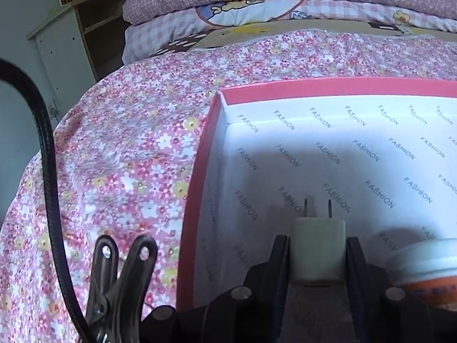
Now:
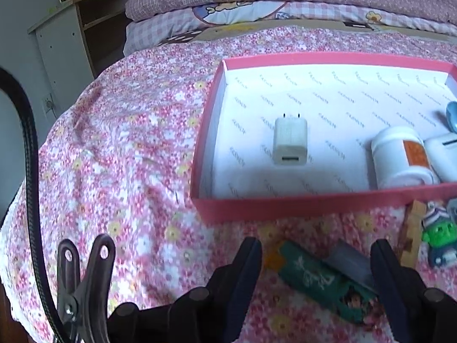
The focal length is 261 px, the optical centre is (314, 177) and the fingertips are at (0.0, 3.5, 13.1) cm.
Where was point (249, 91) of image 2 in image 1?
[261, 136]
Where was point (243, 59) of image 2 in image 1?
[249, 89]
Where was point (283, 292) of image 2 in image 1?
out of view
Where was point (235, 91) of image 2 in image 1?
[241, 136]
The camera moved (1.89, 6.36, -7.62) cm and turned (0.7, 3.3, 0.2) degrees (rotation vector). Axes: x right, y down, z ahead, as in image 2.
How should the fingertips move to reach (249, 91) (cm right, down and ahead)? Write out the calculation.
In image 1: (261, 136)
Lens distortion: too large to triangulate
Estimated depth ≈ 25.6 cm
Right of the camera ≈ -6.7 cm
Down from the camera ≈ -9.0 cm
Offset = (right, down, depth) - fingertips = (-6.7, -9.0, 25.6) - (0.0, 3.5, 13.1) = (-6.7, -12.5, 12.5) cm
Between the fingers? no
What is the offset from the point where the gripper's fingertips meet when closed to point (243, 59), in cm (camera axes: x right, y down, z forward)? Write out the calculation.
In image 1: (249, 89)
Lens distortion: too large to triangulate
Estimated depth ≈ 24.5 cm
Right of the camera ≈ -7.3 cm
Down from the camera ≈ -12.3 cm
Offset = (right, down, depth) - fingertips = (-7.3, -12.3, 24.5) - (0.0, 3.5, 13.1) = (-7.3, -15.8, 11.4) cm
Between the fingers? no
